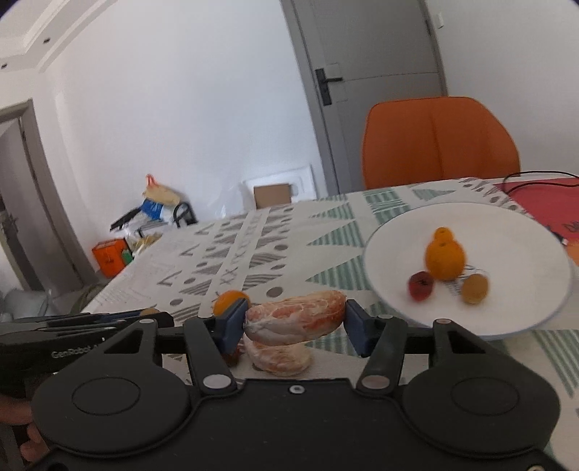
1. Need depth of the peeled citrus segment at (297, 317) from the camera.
11.4 cm.
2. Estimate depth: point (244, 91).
147.8 cm.
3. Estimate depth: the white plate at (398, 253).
25.9 cm.
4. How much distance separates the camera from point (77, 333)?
10.9 cm.
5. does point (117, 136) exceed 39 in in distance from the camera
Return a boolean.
True
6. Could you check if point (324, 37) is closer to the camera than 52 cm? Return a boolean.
False
